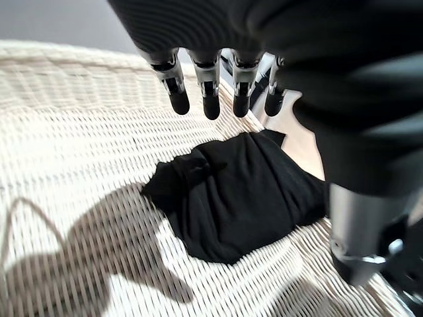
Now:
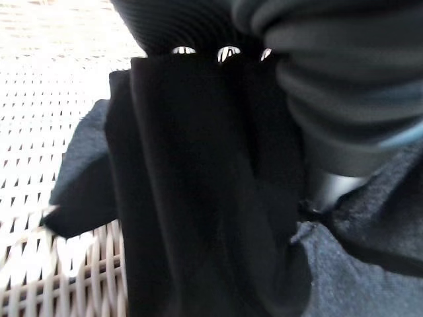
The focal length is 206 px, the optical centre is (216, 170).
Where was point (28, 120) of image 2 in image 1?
[80, 171]
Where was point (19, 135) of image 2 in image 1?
[78, 183]
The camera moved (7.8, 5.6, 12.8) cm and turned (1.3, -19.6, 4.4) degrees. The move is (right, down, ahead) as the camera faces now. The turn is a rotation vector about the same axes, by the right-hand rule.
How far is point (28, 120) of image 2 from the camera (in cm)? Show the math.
Same point in image 1: (80, 171)
Lens distortion: small
Corrected for the turn = (80, 171) rotated by (-1.3, 19.6, -4.4) degrees = (166, 182)
Shift in x = 166 - 28 = 138 px
Pixels from centre = 166 - 216 = -50 px
Depth = (focal length * move right - pixels from centre * move ahead) / shift = (206 * 7.8 - (-50) * 12.8) / 138 = (1606.8 - (-640)) / 138 = 2246.8 / 138 = 16.3 cm
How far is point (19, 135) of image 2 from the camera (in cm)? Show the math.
Same point in image 1: (78, 183)
Lens distortion: small
Corrected for the turn = (78, 183) rotated by (-1.3, 19.6, -4.4) degrees = (165, 192)
Shift in x = 165 - 19 = 146 px
Pixels from centre = 165 - 216 = -51 px
Depth = (focal length * move right - pixels from centre * move ahead) / shift = (206 * 7.8 - (-51) * 12.8) / 146 = (1606.8 - (-652.8)) / 146 = 2259.6 / 146 = 15.5 cm
